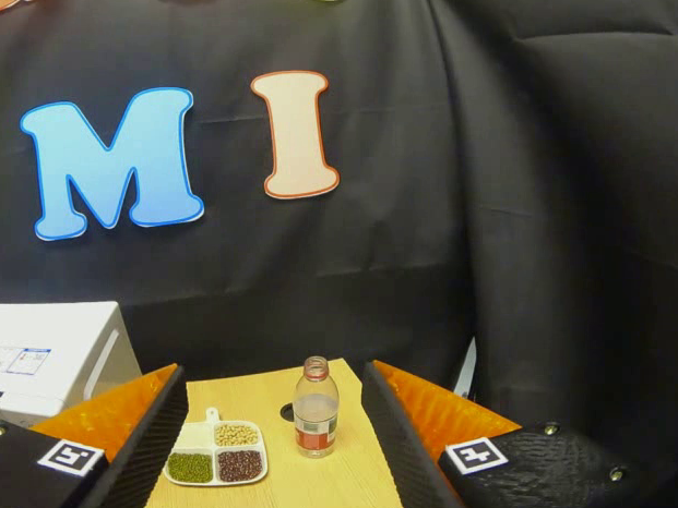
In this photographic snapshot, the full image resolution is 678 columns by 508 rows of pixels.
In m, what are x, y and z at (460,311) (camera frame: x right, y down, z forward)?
(0.270, 0.144, 0.730)

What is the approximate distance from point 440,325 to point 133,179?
68.5 cm

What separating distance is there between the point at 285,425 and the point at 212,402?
13.4 centimetres

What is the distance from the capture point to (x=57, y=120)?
405 millimetres

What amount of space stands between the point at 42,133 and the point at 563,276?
948mm

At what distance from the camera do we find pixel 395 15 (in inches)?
23.27

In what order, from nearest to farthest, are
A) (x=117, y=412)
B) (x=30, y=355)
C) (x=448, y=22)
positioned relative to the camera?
(x=117, y=412)
(x=30, y=355)
(x=448, y=22)

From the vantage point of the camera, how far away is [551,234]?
0.532 m

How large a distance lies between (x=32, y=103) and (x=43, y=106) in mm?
30

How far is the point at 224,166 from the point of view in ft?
1.804

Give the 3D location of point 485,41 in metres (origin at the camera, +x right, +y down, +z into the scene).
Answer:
(0.307, -0.442, 0.511)

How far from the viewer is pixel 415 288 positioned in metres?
0.690

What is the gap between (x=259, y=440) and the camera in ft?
1.372

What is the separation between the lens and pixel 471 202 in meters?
0.631

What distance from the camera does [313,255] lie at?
625mm

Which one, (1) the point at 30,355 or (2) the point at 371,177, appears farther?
(2) the point at 371,177

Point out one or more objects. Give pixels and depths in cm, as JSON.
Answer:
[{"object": "microwave", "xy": [6, 360], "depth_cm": 23.5}, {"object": "food tray", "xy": [216, 454], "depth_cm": 38.5}]

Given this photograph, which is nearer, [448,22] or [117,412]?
[117,412]
